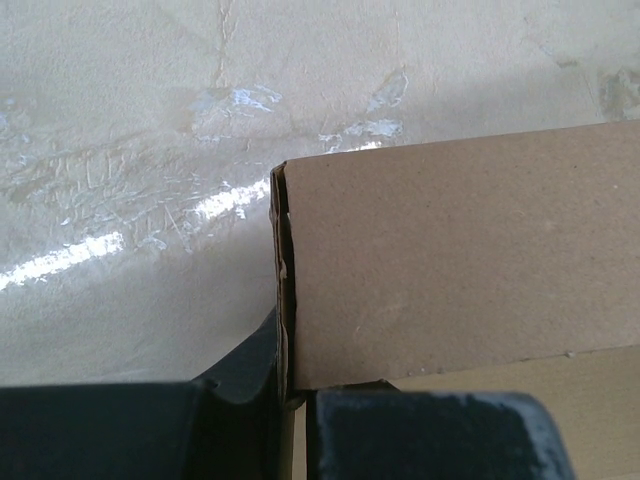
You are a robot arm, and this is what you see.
> What distance is pixel (575, 343) from the camera at in meters? Reply in plain English.
I'd say 0.072m.
> Estimate, in the real 3D scene, the distance from pixel (275, 372) to pixel (78, 179). I need it in meters. Reply in plain English.
About 0.145m apart.
> Find the distance between pixel (78, 179) and the camera. I need it in meters. Reply in plain English.
0.171m.
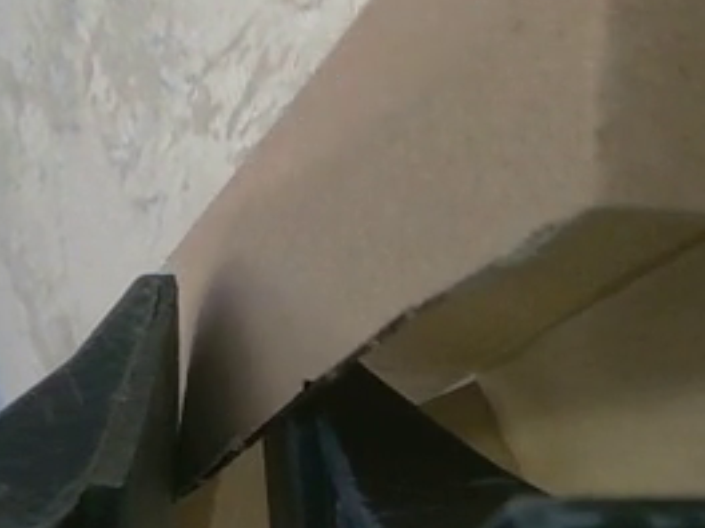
> What distance is pixel (610, 308) from the camera at in meters? Reply in plain English.
I'd say 0.219m.
> Estimate, in the real 3D scene, the distance from pixel (610, 308) to pixel (271, 372). I need it in meters. Reply in plain English.
About 0.129m apart.
> Find the distance between pixel (524, 142) and the camera. I need it in meters. Reply in plain English.
0.068m.
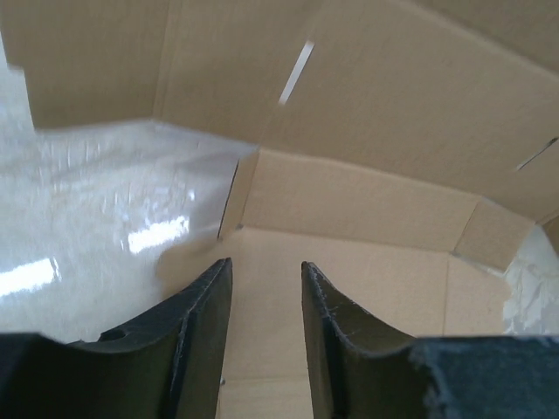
> What distance is pixel (61, 151) from the camera at in meters? Reply in plain English.
I'd say 0.185m.
> Estimate, in the real 3D scene, the distance from pixel (152, 190) to pixel (286, 84). I need it in meters. Reply in plain English.
About 0.101m apart.
> Find the distance between pixel (31, 209) and the camera. I need it in meters. Reply in plain English.
0.175m.
